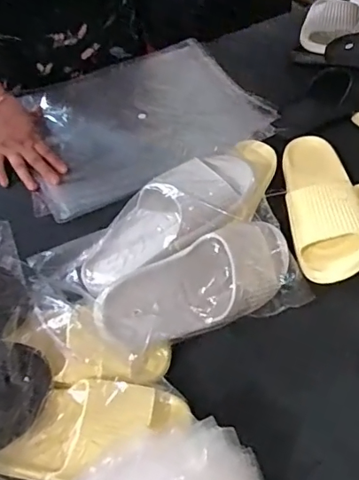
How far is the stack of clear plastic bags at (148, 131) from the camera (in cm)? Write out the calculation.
Opposite edges: (32, 200), (270, 104)
True size ~ 43.1 cm
Size in pixels = sqrt((270 - 32)**2 + (200 - 104)**2) = 257 px
Focal length ~ 500 px
Depth = focal length * true size / size in pixels = 500 * 43.1 / 257 = 83.9 cm
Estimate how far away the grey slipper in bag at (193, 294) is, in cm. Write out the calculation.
Opposite edges: (107, 334), (287, 245)
True size ~ 24.4 cm
Size in pixels = sqrt((287 - 107)**2 + (334 - 245)**2) = 201 px
Depth = focal length * true size / size in pixels = 500 * 24.4 / 201 = 60.7 cm
